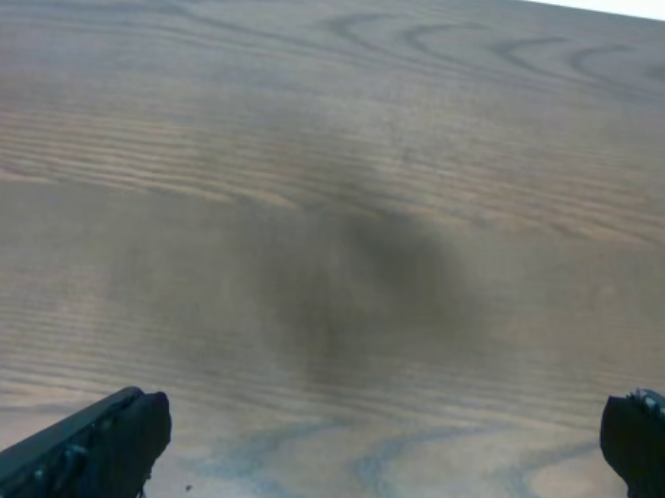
Depth to the surface at (274, 104), please. Reply in plain English. In this image, the depth of the surface at (274, 104) is roughly 49.6 cm.
What's the distance from my viewpoint to the surface at (285, 153)? Reply in plain English. The surface at (285, 153) sits 46.9 cm from the camera.
Which is the far one, the surface at (34, 134) or the surface at (254, 471)? Reply in plain English. In this photo, of the surface at (34, 134) and the surface at (254, 471), the more distant one is the surface at (34, 134).
So how far away from us is the surface at (69, 203) in this picture? Reply in plain English. The distance between the lens and the surface at (69, 203) is 44.4 cm.
For this image, determine the depth of the surface at (595, 307). Reply in plain English. The distance between the lens and the surface at (595, 307) is 40.0 cm.
Distance of the surface at (433, 204) from the lens? Reply in plain English. The estimated depth of the surface at (433, 204) from the camera is 44.5 cm.
dist the surface at (69, 203) to the surface at (433, 204)? Reply in plain English. The distance separating the surface at (69, 203) and the surface at (433, 204) is roughly 32.7 cm.
